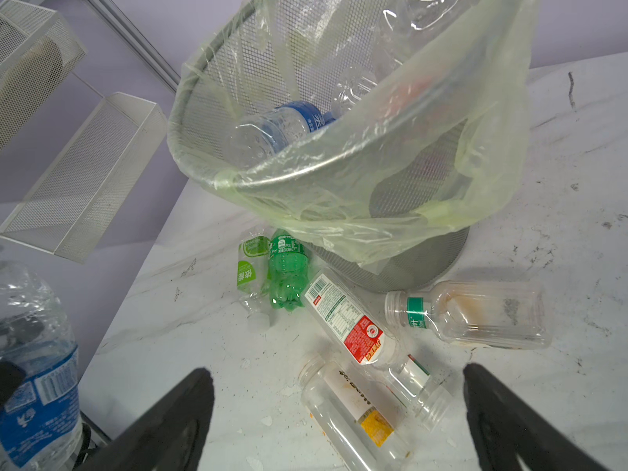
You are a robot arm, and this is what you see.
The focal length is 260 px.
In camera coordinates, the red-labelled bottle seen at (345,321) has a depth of 31.2 cm.
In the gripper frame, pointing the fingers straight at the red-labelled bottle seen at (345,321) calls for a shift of 1.6 cm right and 14.6 cm down.
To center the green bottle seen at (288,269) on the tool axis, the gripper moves 6.4 cm left and 14.1 cm down.
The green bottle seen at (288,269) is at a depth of 39.3 cm.
